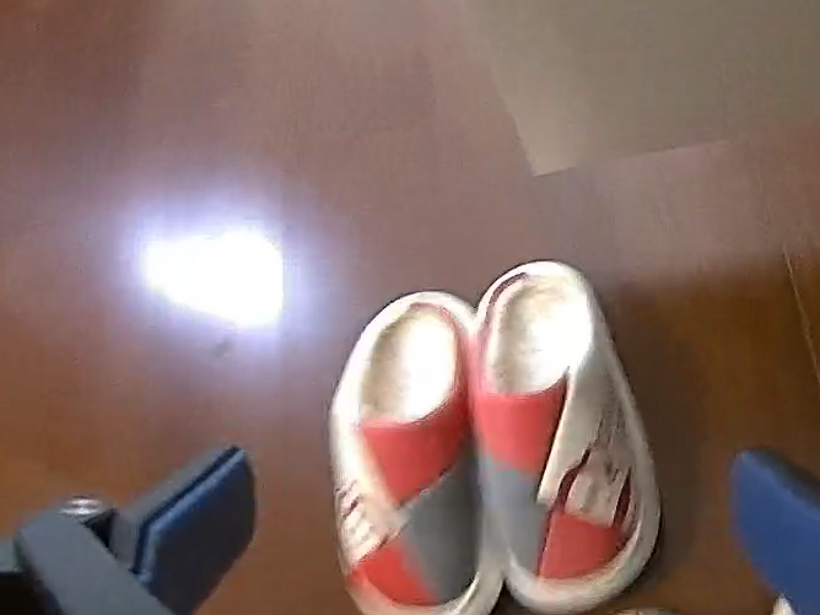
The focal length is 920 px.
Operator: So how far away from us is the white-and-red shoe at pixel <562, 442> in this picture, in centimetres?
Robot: 59.1
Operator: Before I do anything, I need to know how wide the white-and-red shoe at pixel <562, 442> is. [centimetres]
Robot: 11.4
